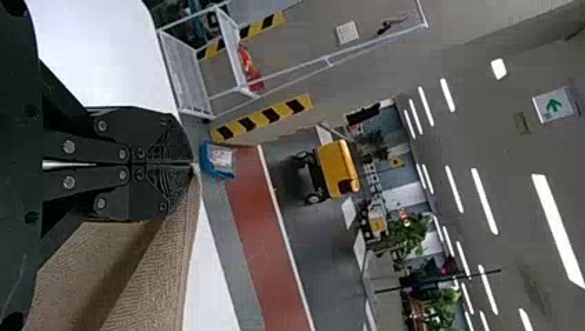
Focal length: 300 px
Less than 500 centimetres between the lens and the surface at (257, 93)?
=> Yep
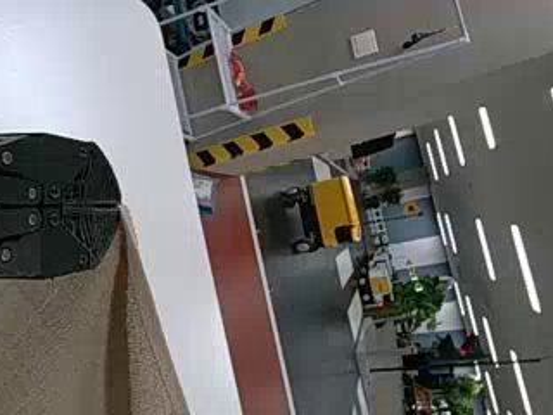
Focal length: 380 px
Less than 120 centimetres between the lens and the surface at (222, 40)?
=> Nope
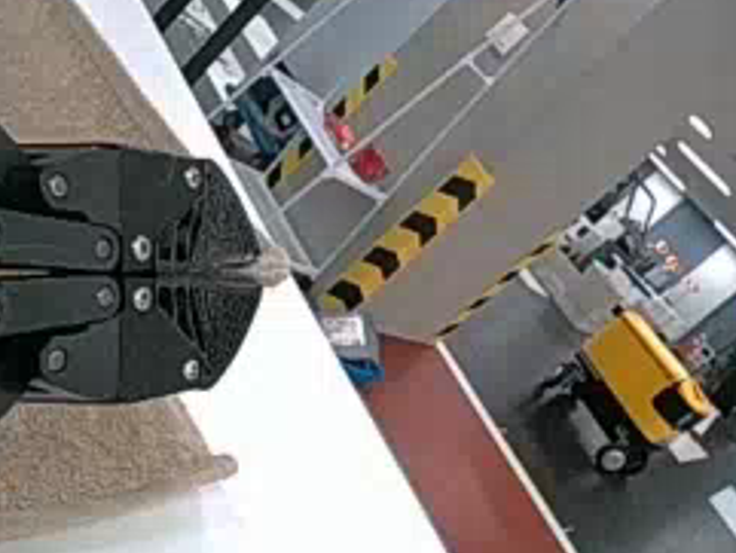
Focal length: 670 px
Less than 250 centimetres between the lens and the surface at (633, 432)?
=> Nope
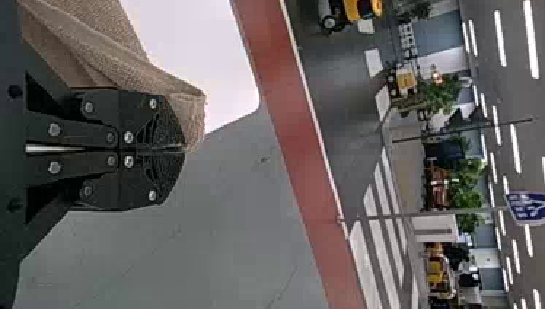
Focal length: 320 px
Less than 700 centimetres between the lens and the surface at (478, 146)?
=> Nope
